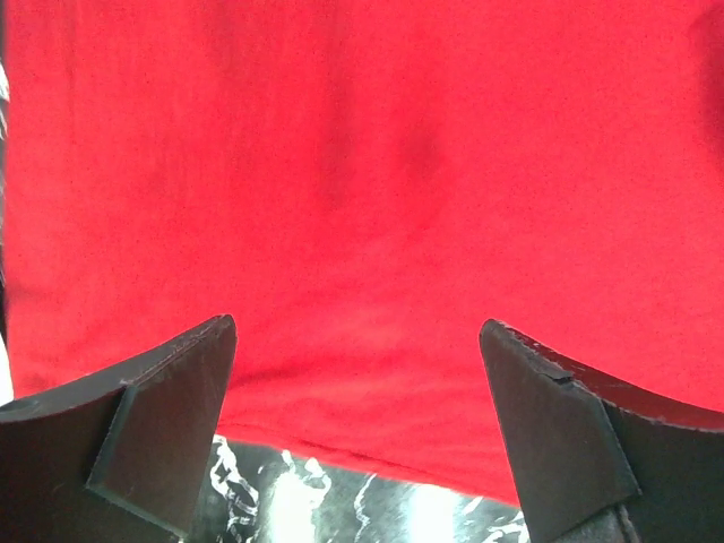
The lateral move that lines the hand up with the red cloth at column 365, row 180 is 0.002 metres right.
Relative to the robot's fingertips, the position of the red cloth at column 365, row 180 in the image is higher.
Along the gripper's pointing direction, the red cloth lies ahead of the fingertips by 0.098 metres.
